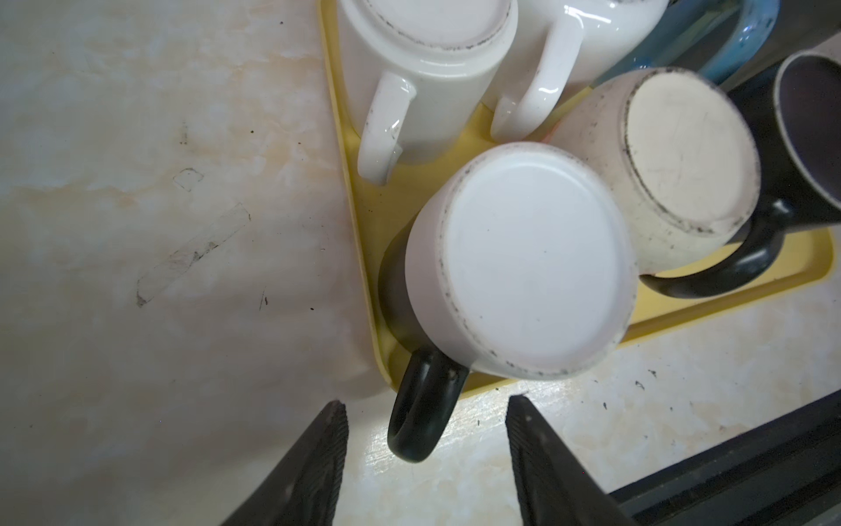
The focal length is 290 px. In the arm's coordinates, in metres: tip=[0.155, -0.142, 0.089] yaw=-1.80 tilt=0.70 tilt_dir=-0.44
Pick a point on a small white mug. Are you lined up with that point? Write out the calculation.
Small white mug: at (574, 37)
Where the gripper would land if it went straight down: (418, 412)
Offset right in the image ≈ 0.071 m
Offset up in the image ≈ 0.149 m
Image right, in the arm's axes = (cos(yaw), sin(yaw)) = (cos(-1.80), sin(-1.80)) = (-0.227, -0.974)
Image up, in the arm's axes = (-sin(yaw), cos(yaw)) = (0.974, -0.227)
Move = offset right × image right + offset up × image up = 0.071 × (-0.227, -0.974) + 0.149 × (0.974, -0.227) = (0.129, -0.103) m
Target = tip + move = (0.155, -0.142) + (0.129, -0.103) = (0.284, -0.245) m
Length of the move = √(0.129² + (-0.103)²) = 0.165 m
Lined up (within 0.02 m)? 0.165 ≥ 0.02, so no
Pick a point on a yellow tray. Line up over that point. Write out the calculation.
Yellow tray: at (383, 209)
Where the gripper would land if it went straight down: (418, 412)
Offset right in the image ≈ -0.012 m
Offset up in the image ≈ 0.094 m
Image right, in the arm's axes = (cos(yaw), sin(yaw)) = (cos(-1.80), sin(-1.80)) = (-0.227, -0.974)
Image up, in the arm's axes = (-sin(yaw), cos(yaw)) = (0.974, -0.227)
Move = offset right × image right + offset up × image up = -0.012 × (-0.227, -0.974) + 0.094 × (0.974, -0.227) = (0.094, -0.010) m
Target = tip + move = (0.155, -0.142) + (0.094, -0.010) = (0.249, -0.152) m
Length of the move = √(0.094² + (-0.010)²) = 0.095 m
Lined up before moving (within 0.02 m)? 0.095 ≥ 0.02, so no
